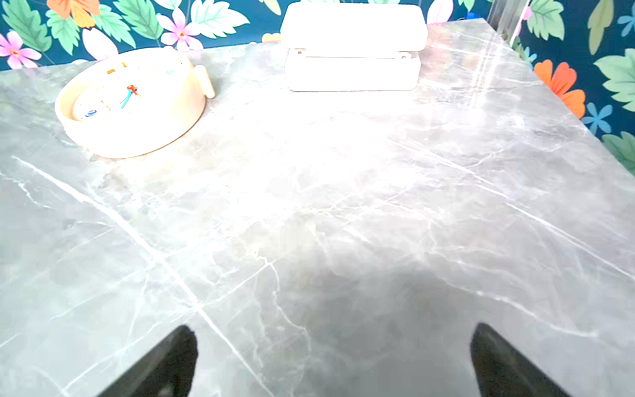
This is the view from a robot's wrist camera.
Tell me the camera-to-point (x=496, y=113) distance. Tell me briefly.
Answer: The depth is 25.3 centimetres.
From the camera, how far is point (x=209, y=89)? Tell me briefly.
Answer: Close to 29.2 centimetres.
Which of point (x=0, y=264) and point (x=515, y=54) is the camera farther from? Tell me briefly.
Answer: Point (x=515, y=54) is more distant.
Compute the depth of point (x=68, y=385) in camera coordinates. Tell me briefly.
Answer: Around 16.4 centimetres.
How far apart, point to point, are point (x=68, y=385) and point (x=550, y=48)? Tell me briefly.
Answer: About 51.3 centimetres apart.
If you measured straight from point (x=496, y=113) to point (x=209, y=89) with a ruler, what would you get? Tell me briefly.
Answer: Around 28.9 centimetres, point to point.
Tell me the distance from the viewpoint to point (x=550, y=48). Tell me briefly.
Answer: The camera is 31.0 centimetres from point (x=550, y=48).
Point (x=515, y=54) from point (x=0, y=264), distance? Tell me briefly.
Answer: Approximately 51.7 centimetres.
